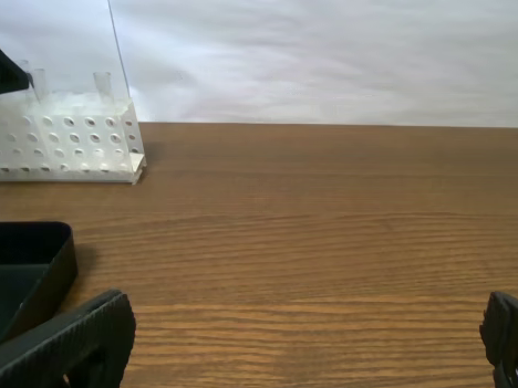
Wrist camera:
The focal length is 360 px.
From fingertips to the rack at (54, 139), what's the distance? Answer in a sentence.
Measured at the fingertips, my distance to the rack at (54, 139) is 41.9 cm.
